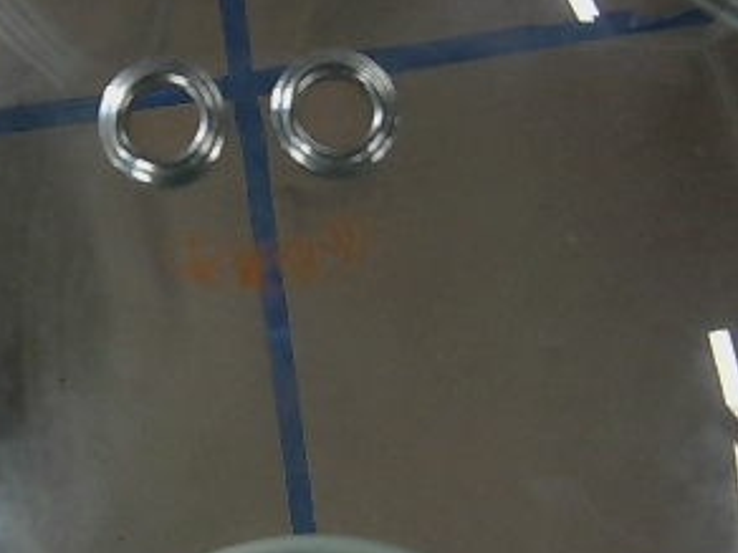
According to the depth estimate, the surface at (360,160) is 0.227 m from the camera.
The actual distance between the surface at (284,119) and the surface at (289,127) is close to 0.016 m.
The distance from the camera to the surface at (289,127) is 0.219 m.
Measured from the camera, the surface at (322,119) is 0.217 m away.
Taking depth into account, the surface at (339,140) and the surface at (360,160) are 0.007 m apart.
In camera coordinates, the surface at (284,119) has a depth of 0.203 m.
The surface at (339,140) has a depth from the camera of 0.222 m.
